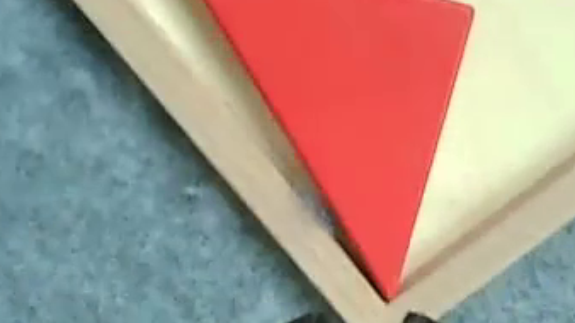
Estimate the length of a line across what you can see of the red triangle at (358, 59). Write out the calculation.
Actual size ≈ 4.5 cm
Edge pixels: (271, 111), (458, 1)
Size in the image = √((458 − 271)² + (111 − 1)²) = 217 px
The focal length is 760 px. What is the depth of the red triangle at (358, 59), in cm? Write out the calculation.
Depth = focal length × actual size ÷ size in the image = 760 × 4.5 ÷ 217 = 15.8 cm
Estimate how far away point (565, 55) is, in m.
0.17
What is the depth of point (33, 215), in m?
0.17
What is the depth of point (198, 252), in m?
0.18
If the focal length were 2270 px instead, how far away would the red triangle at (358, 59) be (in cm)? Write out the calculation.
Depth = focal length × actual size ÷ size in the image = 2270 × 4.5 ÷ 217 = 47.1 cm
